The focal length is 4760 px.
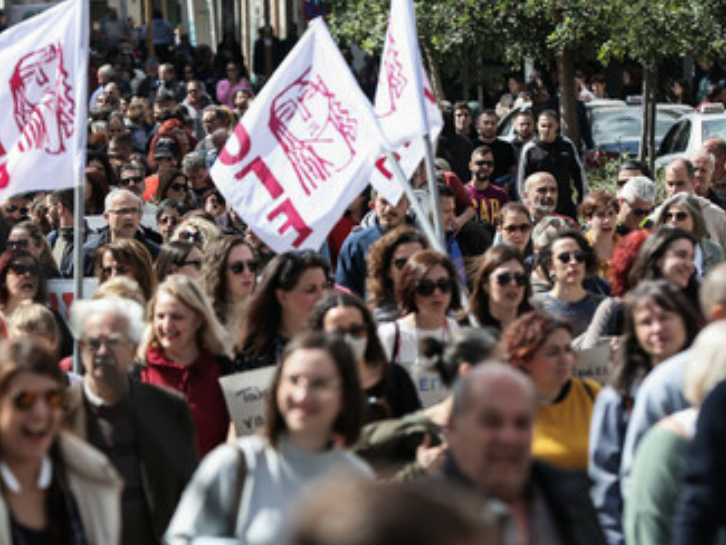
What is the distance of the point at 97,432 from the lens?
13375 mm

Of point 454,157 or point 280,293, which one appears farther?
point 454,157

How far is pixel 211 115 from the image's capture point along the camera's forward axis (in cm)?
4135

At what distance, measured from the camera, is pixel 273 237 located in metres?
20.8

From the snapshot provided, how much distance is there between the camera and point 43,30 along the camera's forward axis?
69.1ft

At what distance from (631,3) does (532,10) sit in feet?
10.00

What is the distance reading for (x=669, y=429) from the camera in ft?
37.7

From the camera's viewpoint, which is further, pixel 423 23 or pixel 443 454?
pixel 423 23

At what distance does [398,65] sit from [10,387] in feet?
39.9

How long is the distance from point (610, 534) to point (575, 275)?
6.16 m

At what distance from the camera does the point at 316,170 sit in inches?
835

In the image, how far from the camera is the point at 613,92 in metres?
71.4

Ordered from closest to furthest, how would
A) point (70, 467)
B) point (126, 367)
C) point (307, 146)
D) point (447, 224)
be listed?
point (70, 467) → point (126, 367) → point (307, 146) → point (447, 224)

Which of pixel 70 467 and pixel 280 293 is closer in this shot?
pixel 70 467

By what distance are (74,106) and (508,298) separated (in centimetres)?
344

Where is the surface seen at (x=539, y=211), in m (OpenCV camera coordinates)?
(0.96, -0.34, 26.02)

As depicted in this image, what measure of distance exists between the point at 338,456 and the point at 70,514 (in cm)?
75

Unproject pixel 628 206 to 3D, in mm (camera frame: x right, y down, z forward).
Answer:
(1399, -347, 25069)

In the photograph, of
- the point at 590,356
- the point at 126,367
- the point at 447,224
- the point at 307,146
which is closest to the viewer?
the point at 126,367

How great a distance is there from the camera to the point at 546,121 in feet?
106

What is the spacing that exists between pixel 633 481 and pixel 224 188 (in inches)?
384

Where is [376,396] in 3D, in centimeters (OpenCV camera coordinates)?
(4, 39, 1483)

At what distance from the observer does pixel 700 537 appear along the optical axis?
10.7m
